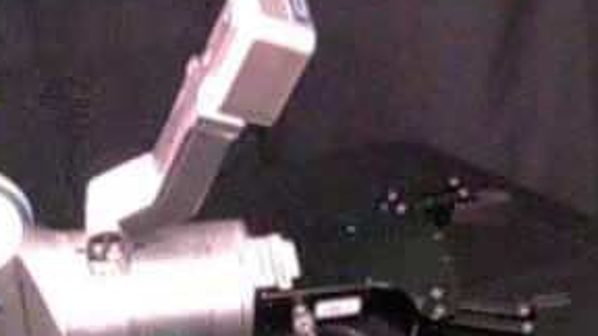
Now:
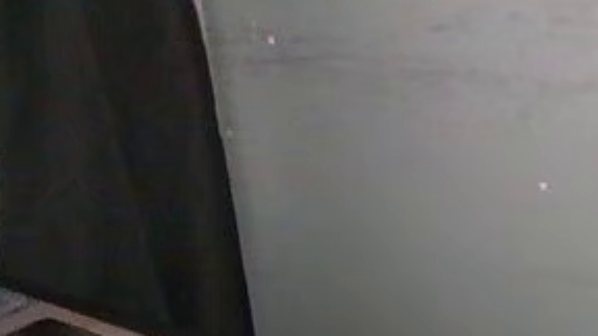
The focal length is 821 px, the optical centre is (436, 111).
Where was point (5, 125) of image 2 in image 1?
[496, 27]
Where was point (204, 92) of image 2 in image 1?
out of view
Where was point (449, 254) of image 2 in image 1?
out of view
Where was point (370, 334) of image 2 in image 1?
out of view
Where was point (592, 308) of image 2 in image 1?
out of view
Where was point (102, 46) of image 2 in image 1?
out of view
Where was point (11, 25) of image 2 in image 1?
out of view
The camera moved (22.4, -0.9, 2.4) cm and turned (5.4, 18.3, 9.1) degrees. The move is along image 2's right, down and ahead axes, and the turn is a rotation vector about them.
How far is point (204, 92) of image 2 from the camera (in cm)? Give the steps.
Match in image 1: out of view, so can't triangulate
Depth by eye ~ 92.7 cm
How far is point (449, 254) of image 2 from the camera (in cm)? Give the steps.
Match in image 1: out of view, so can't triangulate
Depth by eye ~ 84.6 cm
